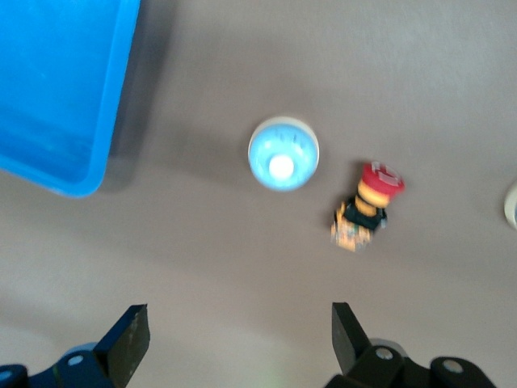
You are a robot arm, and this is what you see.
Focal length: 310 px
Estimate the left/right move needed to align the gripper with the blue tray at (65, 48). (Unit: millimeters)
left 157
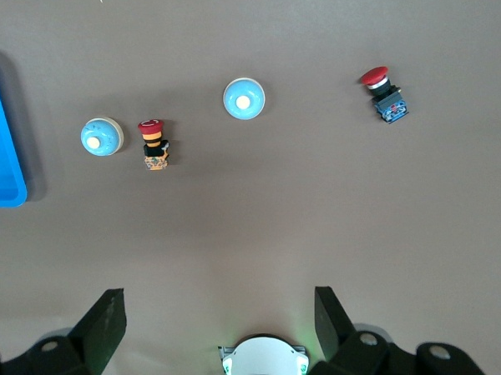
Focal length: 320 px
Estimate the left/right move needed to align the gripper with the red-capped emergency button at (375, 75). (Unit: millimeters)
right 203
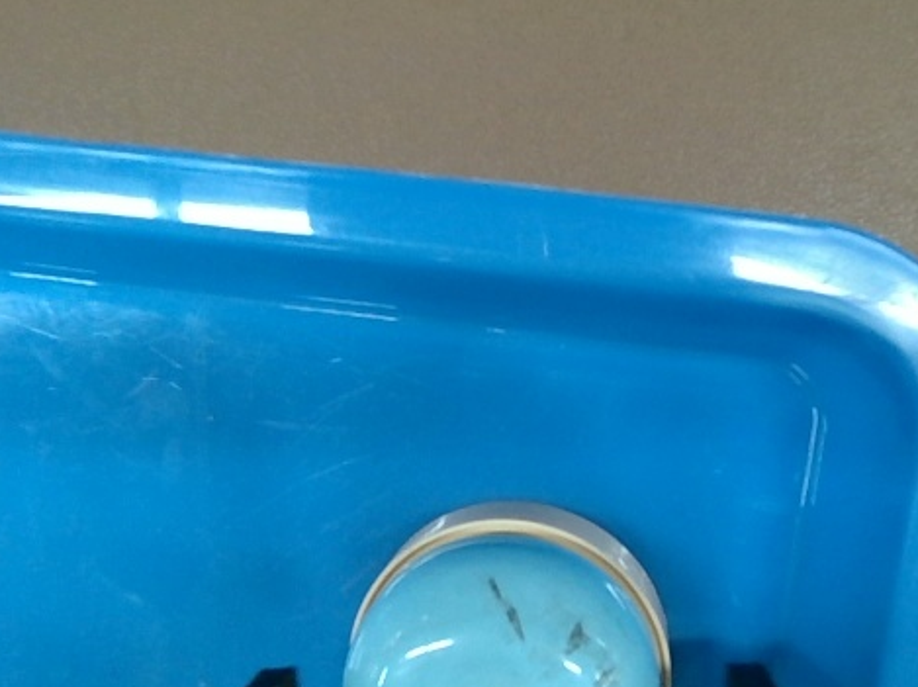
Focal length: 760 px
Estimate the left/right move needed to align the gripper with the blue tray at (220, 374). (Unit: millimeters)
left 61
